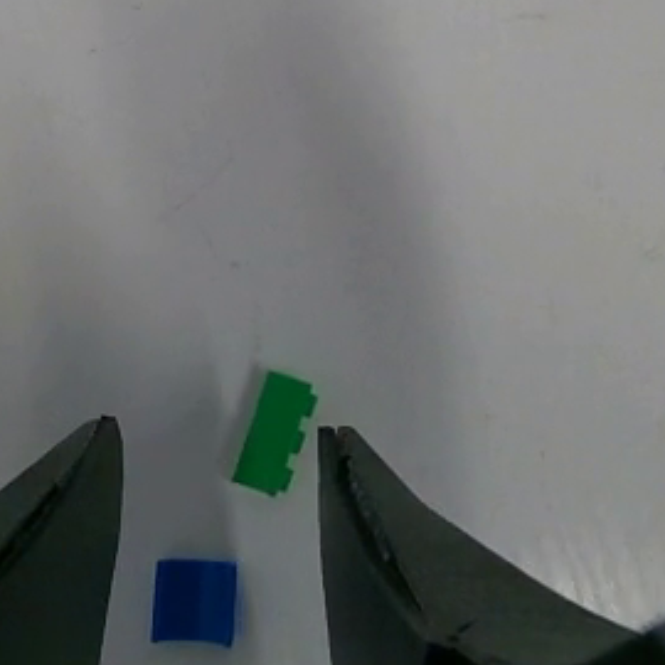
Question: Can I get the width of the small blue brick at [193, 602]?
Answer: 16 millimeters

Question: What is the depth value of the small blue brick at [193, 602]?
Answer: 189 millimeters

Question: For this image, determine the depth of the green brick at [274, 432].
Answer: 194 millimeters

